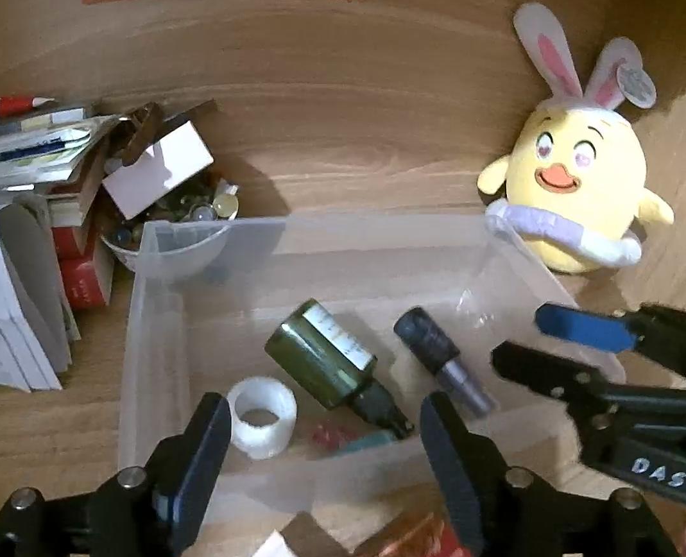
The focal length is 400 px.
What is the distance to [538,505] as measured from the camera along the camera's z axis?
6.2 centimetres

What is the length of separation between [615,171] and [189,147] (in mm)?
358

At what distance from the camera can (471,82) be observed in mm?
352

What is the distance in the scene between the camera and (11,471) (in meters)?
0.151

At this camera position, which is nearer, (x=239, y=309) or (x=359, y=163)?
(x=239, y=309)

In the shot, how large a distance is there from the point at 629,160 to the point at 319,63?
29.8 cm

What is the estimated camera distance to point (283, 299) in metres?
0.286

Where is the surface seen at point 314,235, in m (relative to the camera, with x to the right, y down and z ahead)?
(-0.018, -0.028, 0.256)

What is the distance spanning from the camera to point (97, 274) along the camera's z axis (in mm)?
231

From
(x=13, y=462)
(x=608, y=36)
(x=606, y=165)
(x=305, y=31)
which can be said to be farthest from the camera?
(x=608, y=36)

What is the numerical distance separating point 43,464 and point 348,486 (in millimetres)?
179

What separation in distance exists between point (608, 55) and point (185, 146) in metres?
0.432

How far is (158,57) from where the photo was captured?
24.4 cm

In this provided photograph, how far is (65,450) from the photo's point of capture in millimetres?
174

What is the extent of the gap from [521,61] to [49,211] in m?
0.444

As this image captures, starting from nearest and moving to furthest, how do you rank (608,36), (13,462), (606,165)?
(13,462) → (606,165) → (608,36)

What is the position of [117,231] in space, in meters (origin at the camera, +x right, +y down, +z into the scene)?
(-0.154, -0.034, 0.239)

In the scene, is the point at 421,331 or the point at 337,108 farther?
the point at 337,108

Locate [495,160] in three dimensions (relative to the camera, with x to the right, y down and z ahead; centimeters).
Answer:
(18.0, -14.1, 42.8)

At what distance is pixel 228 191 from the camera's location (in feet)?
0.930

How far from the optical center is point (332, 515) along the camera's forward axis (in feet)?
0.593

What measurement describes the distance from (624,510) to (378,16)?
353mm

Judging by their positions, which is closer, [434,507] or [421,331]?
[434,507]
